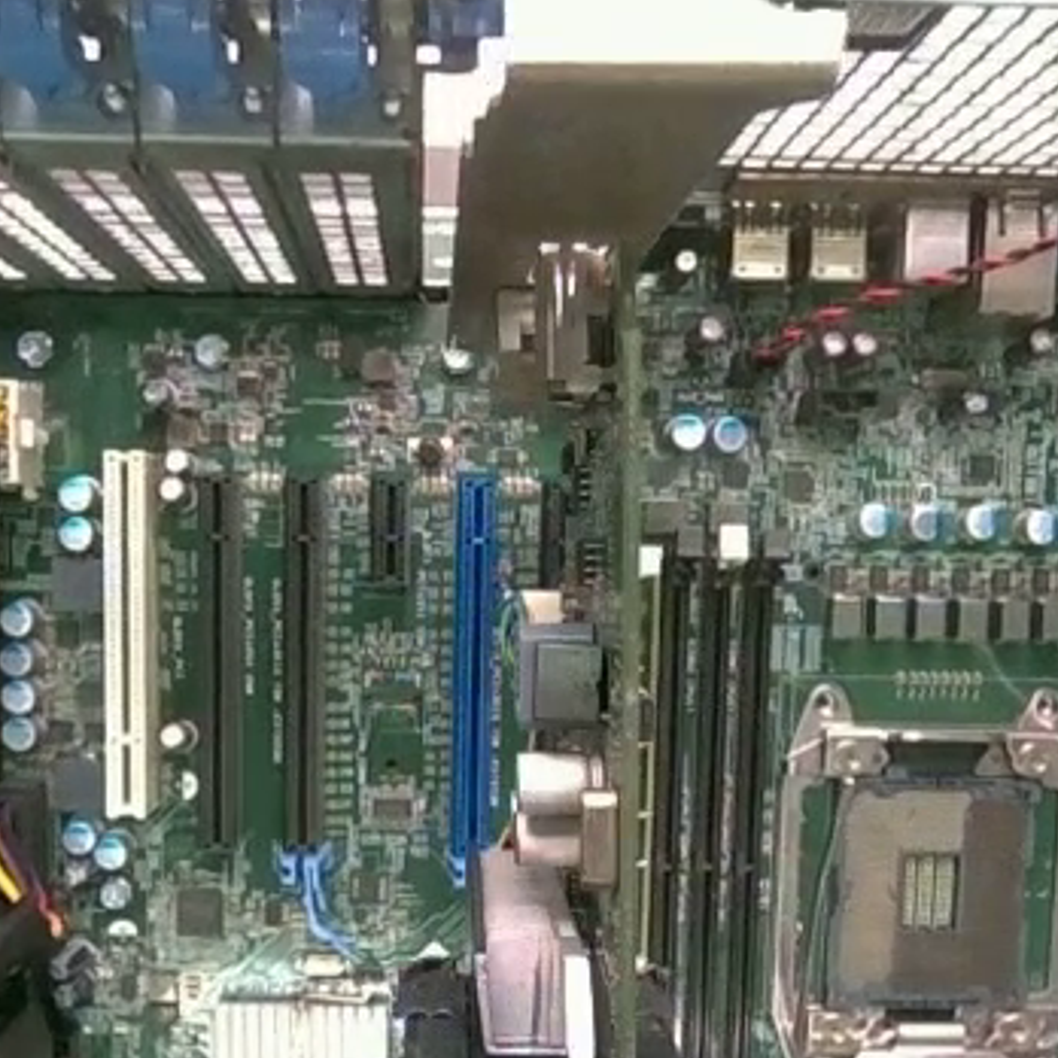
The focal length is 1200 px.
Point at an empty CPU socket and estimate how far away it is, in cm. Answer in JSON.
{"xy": [928, 892], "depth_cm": 30.2}
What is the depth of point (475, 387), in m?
0.289
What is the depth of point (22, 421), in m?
0.267
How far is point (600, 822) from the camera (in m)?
0.121
